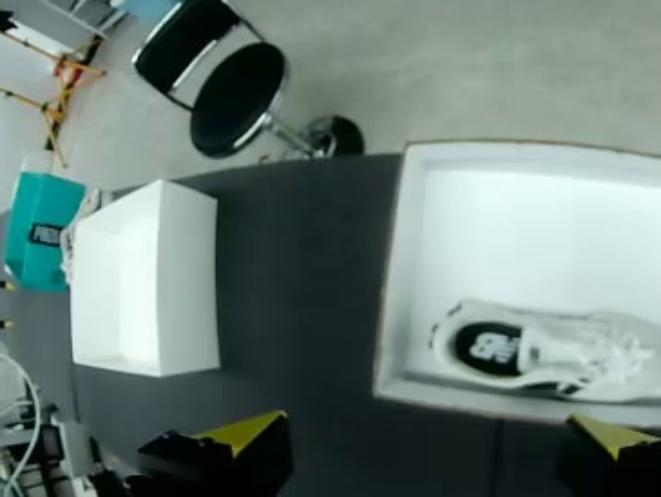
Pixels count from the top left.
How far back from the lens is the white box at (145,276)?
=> about 79.5 cm
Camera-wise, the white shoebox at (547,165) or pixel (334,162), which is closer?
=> the white shoebox at (547,165)
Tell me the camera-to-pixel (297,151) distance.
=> about 140.3 cm
